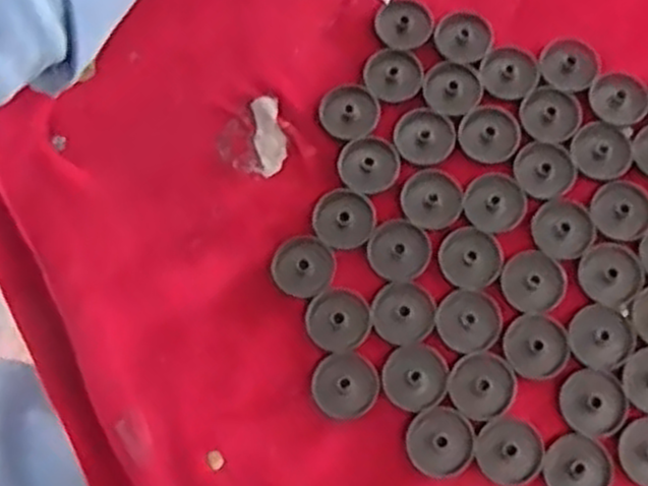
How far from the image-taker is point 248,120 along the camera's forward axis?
462 mm

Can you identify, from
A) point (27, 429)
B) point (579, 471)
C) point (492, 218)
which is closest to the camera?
point (579, 471)

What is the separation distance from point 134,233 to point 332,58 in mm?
151

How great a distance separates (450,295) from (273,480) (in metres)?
0.129

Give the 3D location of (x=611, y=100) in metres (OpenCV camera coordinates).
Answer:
(0.162, -0.080, 0.448)

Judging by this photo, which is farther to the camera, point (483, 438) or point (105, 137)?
point (105, 137)

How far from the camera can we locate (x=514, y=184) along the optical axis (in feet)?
1.437

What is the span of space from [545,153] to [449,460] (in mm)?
174

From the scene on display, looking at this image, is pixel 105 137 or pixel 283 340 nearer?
pixel 283 340

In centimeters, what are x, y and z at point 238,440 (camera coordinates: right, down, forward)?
(-4.3, 9.9, 40.9)

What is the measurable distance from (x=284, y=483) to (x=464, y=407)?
9.7cm

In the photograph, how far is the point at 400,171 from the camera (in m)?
0.443

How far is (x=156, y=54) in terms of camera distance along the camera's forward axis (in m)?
0.477

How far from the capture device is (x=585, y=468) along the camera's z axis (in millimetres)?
391

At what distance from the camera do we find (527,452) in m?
0.396

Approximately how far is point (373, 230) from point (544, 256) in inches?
3.61

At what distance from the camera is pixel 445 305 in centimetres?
41.9

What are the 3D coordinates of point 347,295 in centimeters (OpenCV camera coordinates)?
(1.2, 2.8, 42.5)

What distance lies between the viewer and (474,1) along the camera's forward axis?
1.557ft

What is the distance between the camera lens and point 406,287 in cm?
42.3

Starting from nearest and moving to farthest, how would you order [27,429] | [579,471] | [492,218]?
[579,471], [492,218], [27,429]

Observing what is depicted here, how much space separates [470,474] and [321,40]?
10.08 inches

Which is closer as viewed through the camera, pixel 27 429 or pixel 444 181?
pixel 444 181
